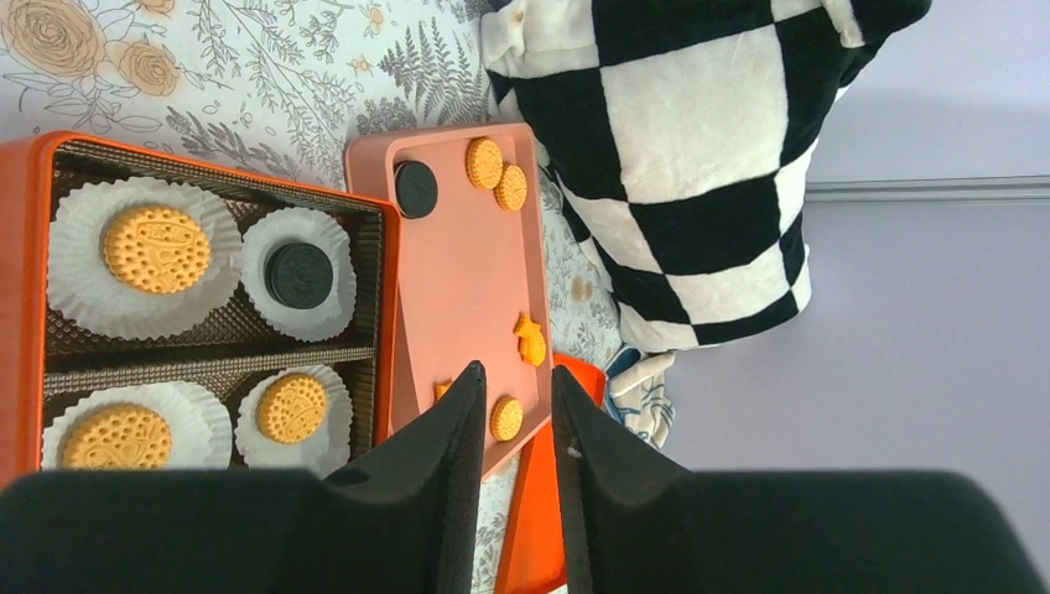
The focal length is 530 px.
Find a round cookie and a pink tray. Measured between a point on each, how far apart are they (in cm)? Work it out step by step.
Round cookie: at (155, 248), depth: about 28.0 cm
Pink tray: at (472, 279), depth: about 52.4 cm
Gap in the image plane: about 14.4 cm
Depth gap = 52.4 - 28.0 = 24.4 cm
Straight-line distance = sqrt(gap in the image plane^2 + depth gap^2) = sqrt(14.4^2 + 24.4^2) = 28.3 cm
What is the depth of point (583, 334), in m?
0.81
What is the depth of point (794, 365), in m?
0.90
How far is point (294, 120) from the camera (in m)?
0.36
